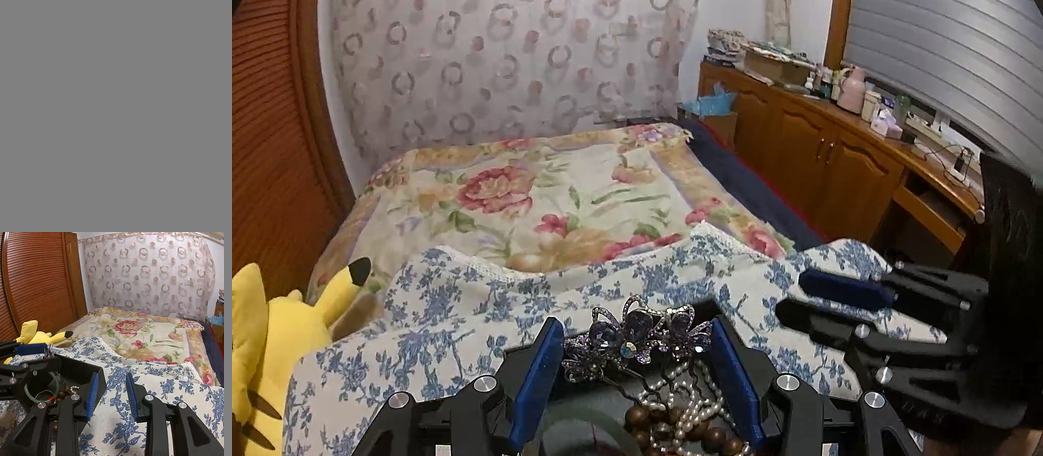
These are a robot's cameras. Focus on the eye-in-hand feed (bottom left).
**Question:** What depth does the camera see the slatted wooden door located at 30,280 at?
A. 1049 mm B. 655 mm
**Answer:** B.

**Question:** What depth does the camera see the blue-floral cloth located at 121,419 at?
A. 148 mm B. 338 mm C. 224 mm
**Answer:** A.

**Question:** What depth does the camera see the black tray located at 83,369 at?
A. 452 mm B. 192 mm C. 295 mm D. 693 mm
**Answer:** B.

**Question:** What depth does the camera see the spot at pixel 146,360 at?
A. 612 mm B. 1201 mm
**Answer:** A.

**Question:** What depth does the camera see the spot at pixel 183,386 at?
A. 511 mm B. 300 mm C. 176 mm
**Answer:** C.

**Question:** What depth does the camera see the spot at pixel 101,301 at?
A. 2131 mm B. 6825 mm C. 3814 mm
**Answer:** A.

